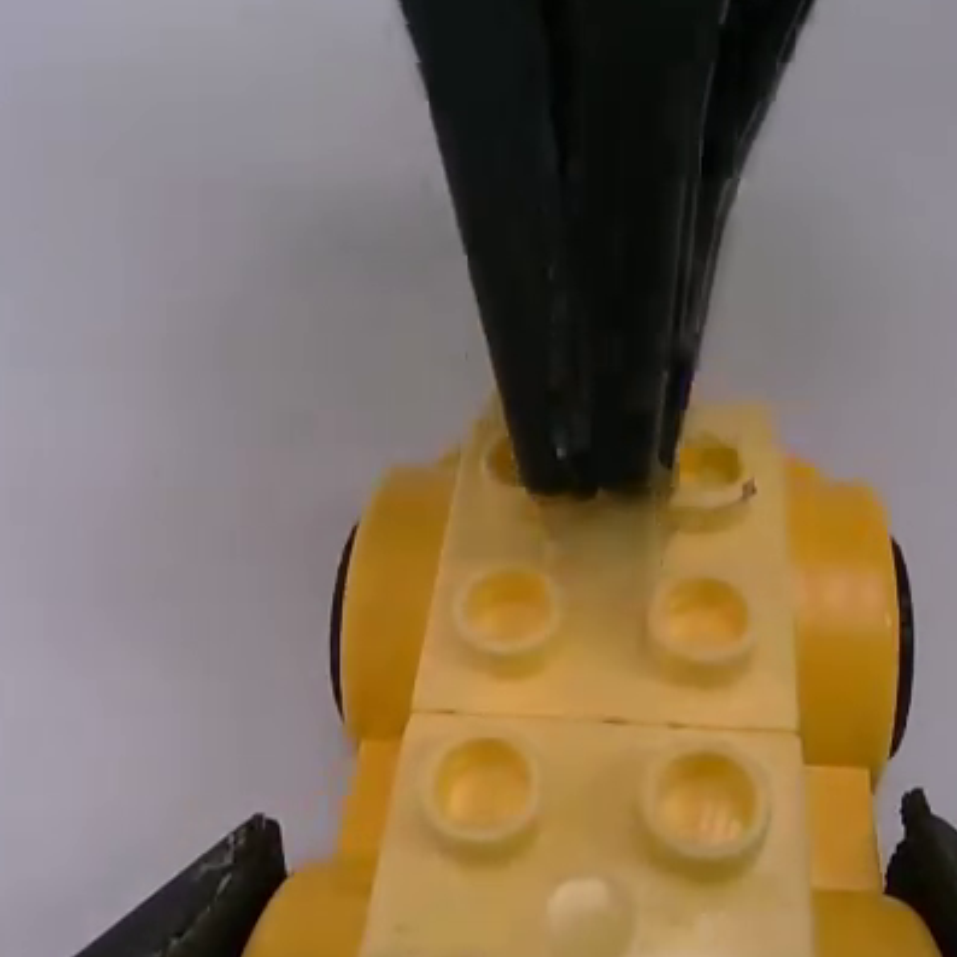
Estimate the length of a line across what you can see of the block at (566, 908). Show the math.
True span ≈ 3.2 cm
Edges: (370, 908), (811, 908)
Apparent span = 811 − 370 = 441 px
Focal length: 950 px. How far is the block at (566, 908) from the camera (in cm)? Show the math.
Distance = focal length × true span / apparent span = 950 × 3.2 / 441 = 6.9 cm
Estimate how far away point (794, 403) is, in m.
0.15
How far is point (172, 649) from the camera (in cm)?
12.8
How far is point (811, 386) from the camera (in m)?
0.15
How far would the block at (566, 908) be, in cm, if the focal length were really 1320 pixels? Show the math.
Distance = focal length × true span / apparent span = 1320 × 3.2 / 441 = 9.6 cm
